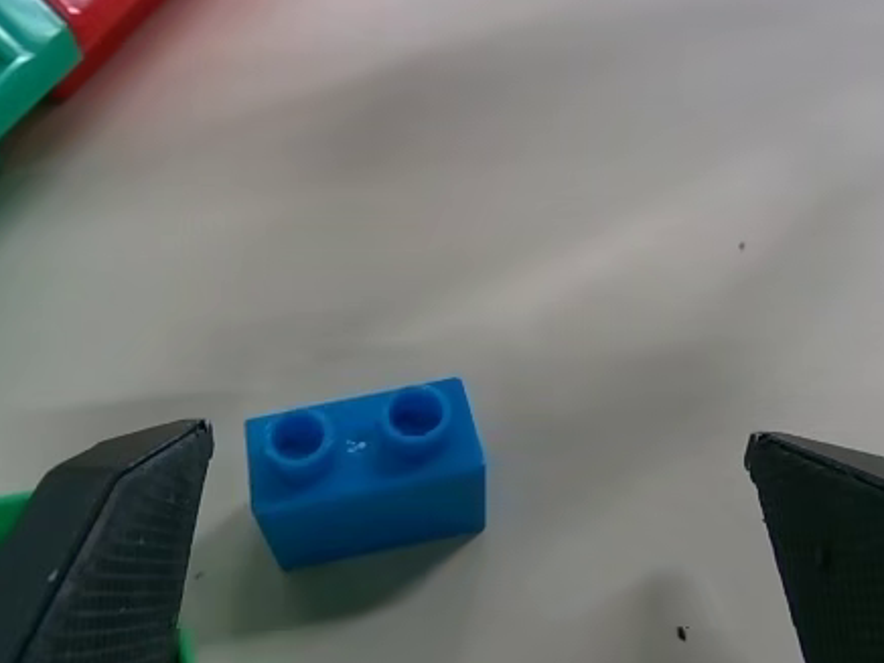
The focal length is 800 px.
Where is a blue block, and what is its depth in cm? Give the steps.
Position in the image: (365, 473)
Opposite edges: (251, 497), (482, 451)
Size in pixels = √((482 − 251)² + (497 − 451)²) = 236 px
Real size ≈ 3.0 cm
Depth = focal length × real size / size in pixels = 800 × 3.0 / 236 = 10.2 cm
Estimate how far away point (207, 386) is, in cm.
13.6
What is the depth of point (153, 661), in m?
0.08
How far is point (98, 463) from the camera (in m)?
0.08
